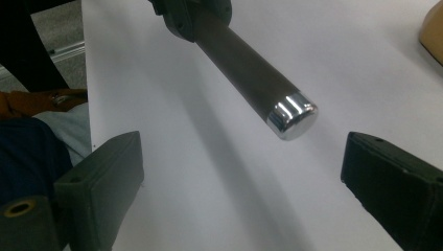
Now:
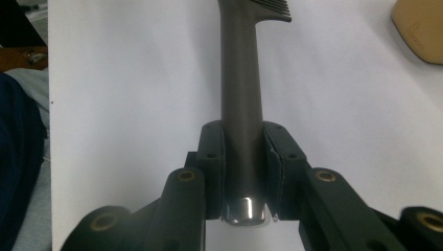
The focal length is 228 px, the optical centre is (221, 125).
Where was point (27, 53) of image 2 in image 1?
[52, 96]
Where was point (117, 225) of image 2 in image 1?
on the gripper
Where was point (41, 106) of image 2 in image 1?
[70, 147]
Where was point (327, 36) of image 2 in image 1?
[359, 63]
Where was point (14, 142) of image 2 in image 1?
[47, 187]
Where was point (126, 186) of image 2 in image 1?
[177, 231]
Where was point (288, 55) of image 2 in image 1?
[324, 85]
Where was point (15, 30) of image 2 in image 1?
[42, 76]
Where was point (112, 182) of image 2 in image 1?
[161, 227]
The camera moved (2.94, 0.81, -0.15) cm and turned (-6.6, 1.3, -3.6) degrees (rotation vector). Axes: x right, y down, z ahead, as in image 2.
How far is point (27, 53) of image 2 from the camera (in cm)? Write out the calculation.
In image 1: (52, 96)
Lens distortion: small
Corrected for the turn = (52, 96) rotated by (6.6, -1.3, 3.6) degrees = (43, 57)
Parallax in x = 43 - 27 = 16 px
Pixels from centre = 43 - 221 = -178 px
Depth = (focal length × move right - pixels from centre × move ahead) / parallax = (228 × 2.94 - (-178) × (-0.15)) / 16 = (670.32 - 26.7) / 16 = 643.62 / 16 = 40.2 cm
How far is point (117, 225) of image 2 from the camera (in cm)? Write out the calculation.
In image 1: it moves with the camera, so can't triangulate
Depth ≈ 5.5 cm
